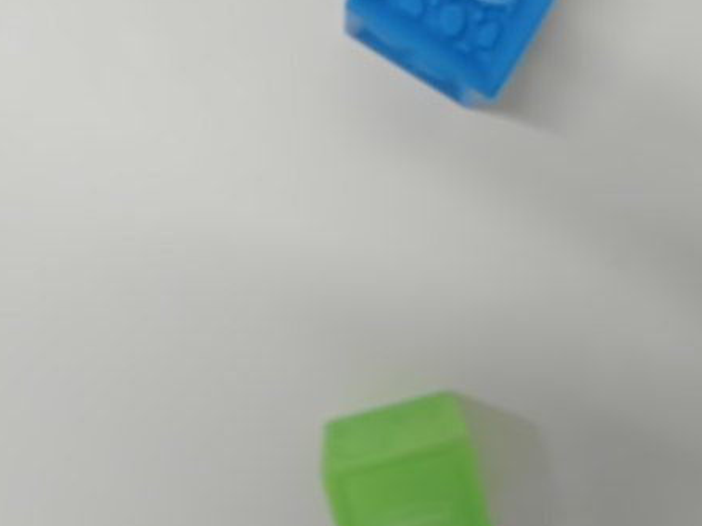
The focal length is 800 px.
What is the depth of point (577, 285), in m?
0.313
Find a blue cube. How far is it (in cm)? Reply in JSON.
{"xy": [459, 38], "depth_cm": 24.6}
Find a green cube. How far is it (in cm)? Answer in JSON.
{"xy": [404, 487], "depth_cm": 28.1}
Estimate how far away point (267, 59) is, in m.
0.294
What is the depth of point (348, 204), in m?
0.306
